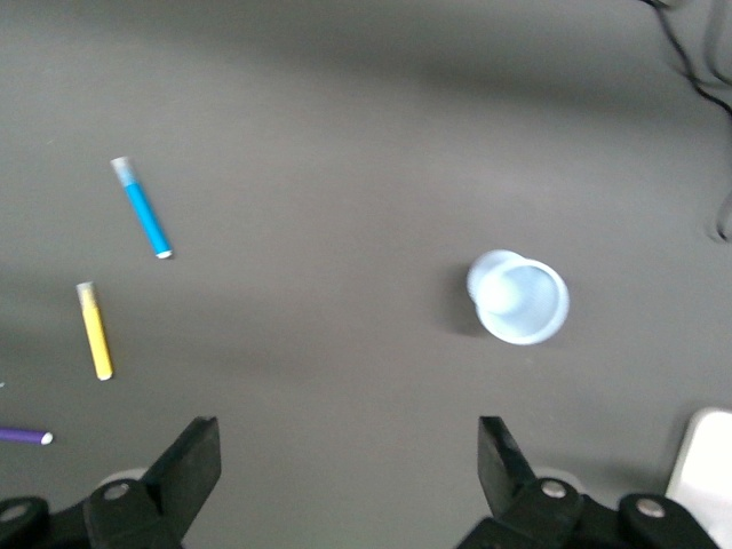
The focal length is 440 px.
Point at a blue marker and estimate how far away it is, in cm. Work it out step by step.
Pixel: (126, 174)
Opposite edges: (118, 157), (166, 257)
Size in the image = √((166 − 118)² + (257 − 157)²) = 111 px
Actual size ≈ 13.7 cm
Distance = focal length × actual size / size in the image = 440 × 13.7 / 111 = 54.3 cm
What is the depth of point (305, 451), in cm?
60.7
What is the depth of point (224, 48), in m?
0.52
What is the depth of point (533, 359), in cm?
57.2
